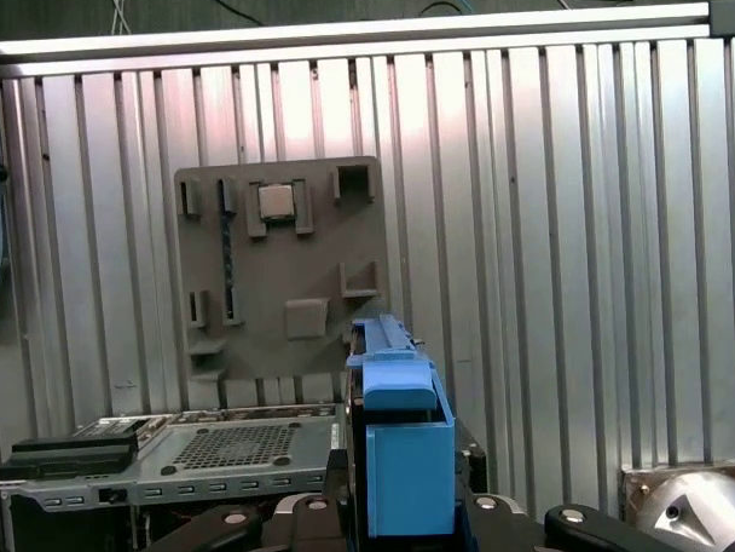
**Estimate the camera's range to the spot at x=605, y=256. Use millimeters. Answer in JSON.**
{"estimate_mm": 513}

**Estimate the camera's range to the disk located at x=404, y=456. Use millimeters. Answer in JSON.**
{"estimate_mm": 110}

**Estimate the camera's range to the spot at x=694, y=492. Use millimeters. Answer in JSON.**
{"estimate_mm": 483}

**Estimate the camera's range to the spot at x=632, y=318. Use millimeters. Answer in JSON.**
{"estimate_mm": 515}

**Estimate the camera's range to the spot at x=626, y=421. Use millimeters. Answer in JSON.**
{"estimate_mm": 515}

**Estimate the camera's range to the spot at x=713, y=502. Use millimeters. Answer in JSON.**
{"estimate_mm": 468}

